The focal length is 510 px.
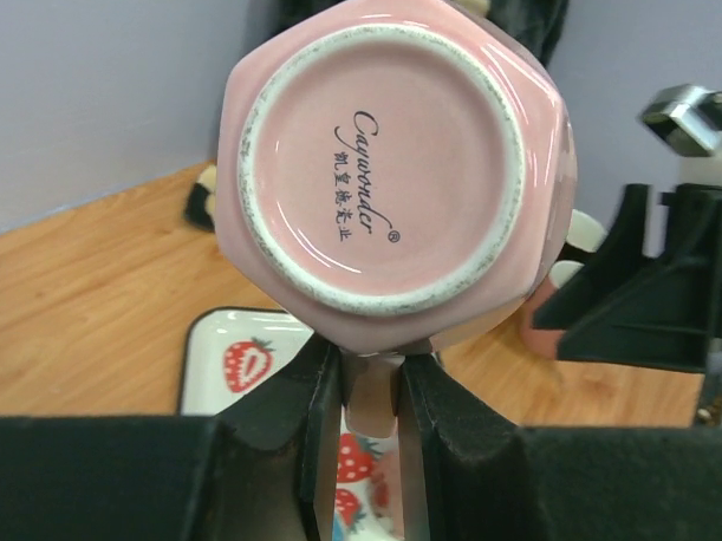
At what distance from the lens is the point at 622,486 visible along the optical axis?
30mm

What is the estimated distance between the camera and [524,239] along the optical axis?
0.278 ft

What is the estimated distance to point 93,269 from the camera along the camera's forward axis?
54.3 centimetres

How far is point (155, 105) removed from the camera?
0.606 metres

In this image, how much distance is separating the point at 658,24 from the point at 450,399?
27.68 inches

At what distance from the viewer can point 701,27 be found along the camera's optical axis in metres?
0.585

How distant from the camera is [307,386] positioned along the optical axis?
9.6cm

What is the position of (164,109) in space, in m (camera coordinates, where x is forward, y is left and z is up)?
(0.619, 0.236, 0.194)

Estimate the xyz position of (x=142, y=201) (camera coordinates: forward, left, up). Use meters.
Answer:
(0.636, 0.270, 0.085)

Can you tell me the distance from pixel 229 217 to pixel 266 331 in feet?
1.504

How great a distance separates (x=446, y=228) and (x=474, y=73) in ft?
0.081

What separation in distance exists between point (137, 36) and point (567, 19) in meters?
0.530

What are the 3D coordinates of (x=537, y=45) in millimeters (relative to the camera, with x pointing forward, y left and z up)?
(622, -217, 277)

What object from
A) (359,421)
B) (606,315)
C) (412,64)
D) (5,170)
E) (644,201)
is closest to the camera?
(412,64)

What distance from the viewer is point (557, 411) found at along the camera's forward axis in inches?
22.41

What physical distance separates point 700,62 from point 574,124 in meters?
0.163

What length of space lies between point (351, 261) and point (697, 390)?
73.6 cm

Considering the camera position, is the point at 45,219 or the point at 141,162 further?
the point at 141,162

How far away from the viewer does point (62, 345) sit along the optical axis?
47.5 centimetres

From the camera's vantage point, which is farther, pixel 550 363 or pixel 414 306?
pixel 550 363

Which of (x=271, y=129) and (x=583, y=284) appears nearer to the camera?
(x=271, y=129)

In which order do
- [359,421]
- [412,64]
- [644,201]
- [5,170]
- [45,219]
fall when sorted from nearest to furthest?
1. [412,64]
2. [359,421]
3. [644,201]
4. [5,170]
5. [45,219]

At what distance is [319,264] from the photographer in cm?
9.0
